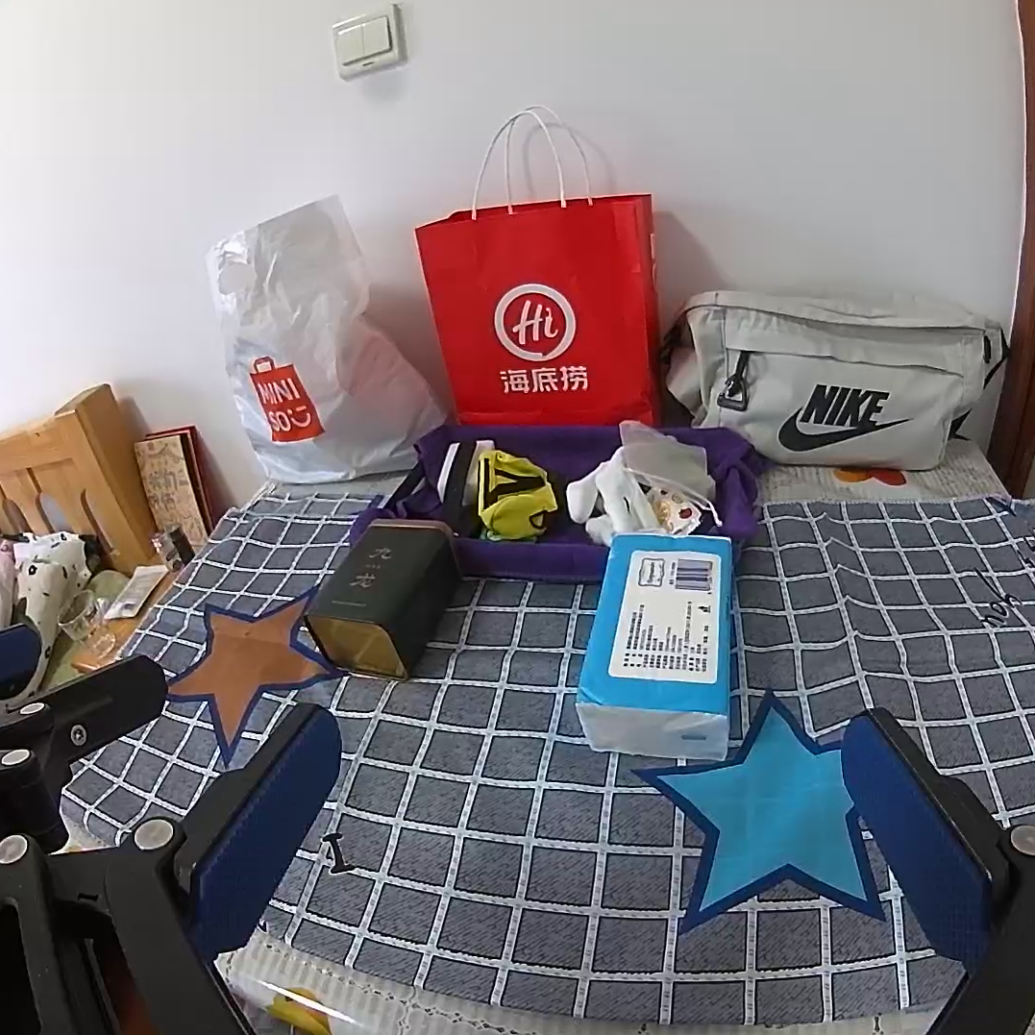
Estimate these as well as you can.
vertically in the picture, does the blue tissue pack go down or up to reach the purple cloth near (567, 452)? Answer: up
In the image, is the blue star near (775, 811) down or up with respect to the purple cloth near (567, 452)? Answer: down
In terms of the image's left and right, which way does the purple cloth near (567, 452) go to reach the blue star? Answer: right
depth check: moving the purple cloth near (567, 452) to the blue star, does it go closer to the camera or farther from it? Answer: closer
